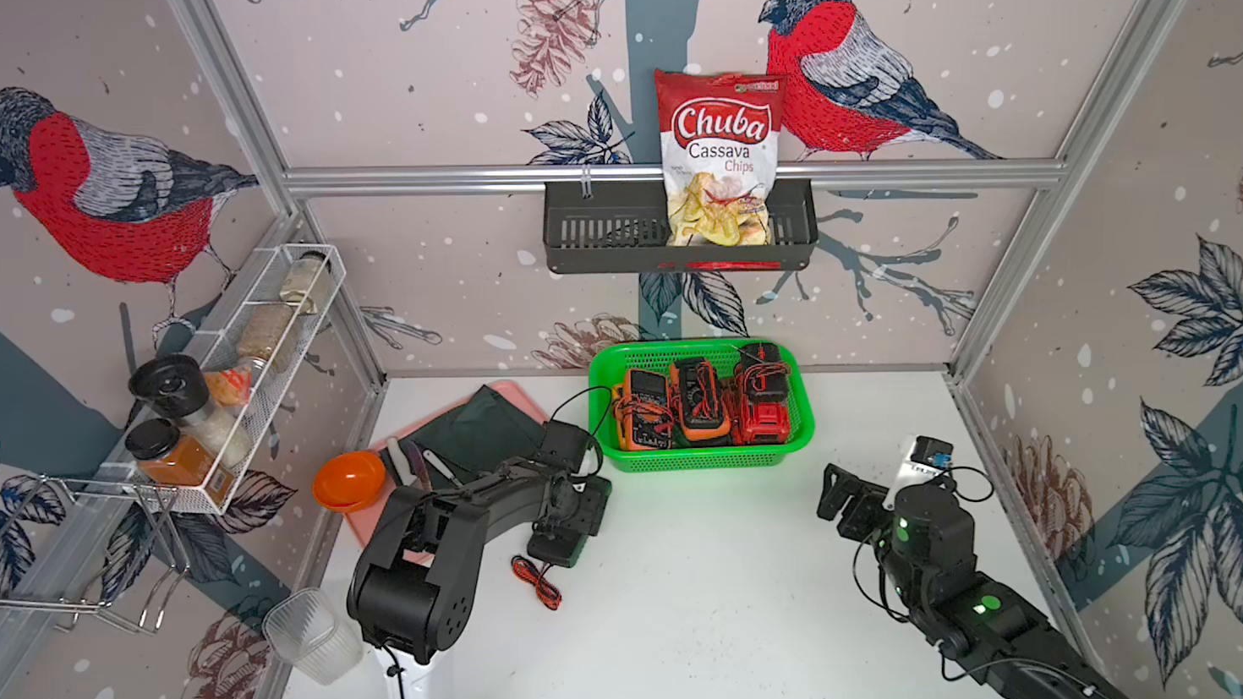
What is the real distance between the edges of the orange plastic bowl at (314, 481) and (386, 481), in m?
0.11
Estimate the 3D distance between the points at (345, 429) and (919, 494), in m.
1.03
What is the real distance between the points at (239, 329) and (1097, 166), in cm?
122.5
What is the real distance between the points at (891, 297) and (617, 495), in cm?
65.1
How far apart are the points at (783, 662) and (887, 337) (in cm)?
70.1
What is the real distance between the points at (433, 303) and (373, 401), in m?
0.26
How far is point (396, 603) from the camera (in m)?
0.52
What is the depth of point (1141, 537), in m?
0.84
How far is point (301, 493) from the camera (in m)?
1.01
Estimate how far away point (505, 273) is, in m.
1.13
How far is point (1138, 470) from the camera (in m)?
0.83
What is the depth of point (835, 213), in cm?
105.2
